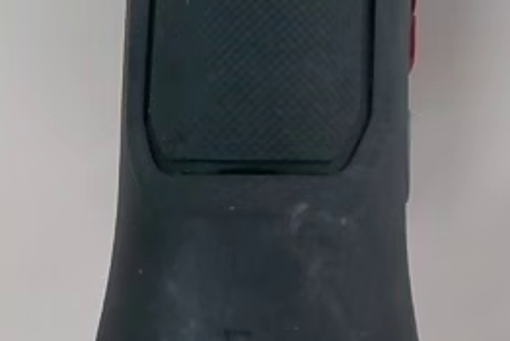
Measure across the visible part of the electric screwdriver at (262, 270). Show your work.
Actual span ≈ 3.1 cm
Endpoints: (111, 270), (407, 270)
Apparent span = 407 − 111 = 296 px
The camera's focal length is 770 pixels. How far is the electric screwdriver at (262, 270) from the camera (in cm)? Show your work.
Distance = focal length × actual span / apparent span = 770 × 3.1 / 296 = 8.1 cm
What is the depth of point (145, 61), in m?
0.082
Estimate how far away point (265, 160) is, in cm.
7.8
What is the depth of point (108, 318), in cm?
8.4
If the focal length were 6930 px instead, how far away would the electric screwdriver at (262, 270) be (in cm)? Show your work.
Distance = focal length × actual span / apparent span = 6930 × 3.1 / 296 = 72.6 cm
